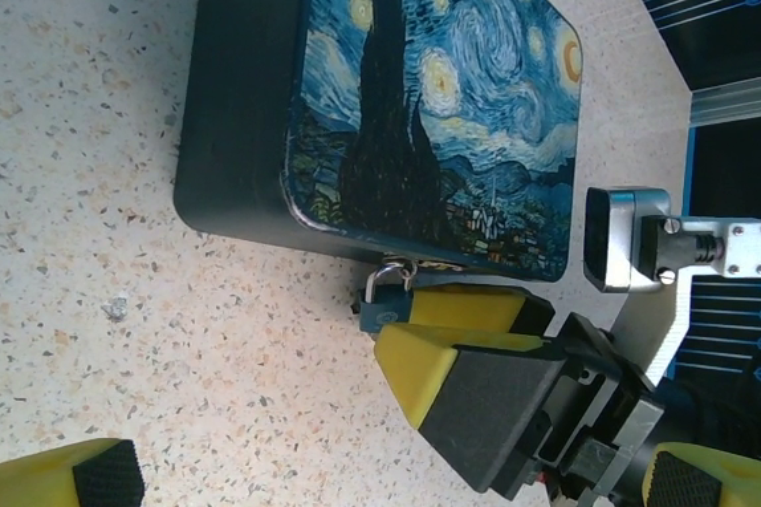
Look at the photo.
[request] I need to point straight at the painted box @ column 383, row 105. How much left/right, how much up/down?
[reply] Left by 3 mm, then up by 47 mm.
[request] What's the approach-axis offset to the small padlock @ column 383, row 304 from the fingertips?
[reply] 144 mm.
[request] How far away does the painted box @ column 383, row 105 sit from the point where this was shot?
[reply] 163 mm.
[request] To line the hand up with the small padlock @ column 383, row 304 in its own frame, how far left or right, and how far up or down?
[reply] Left by 3 mm, then down by 49 mm.
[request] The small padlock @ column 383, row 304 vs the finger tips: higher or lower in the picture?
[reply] Higher.
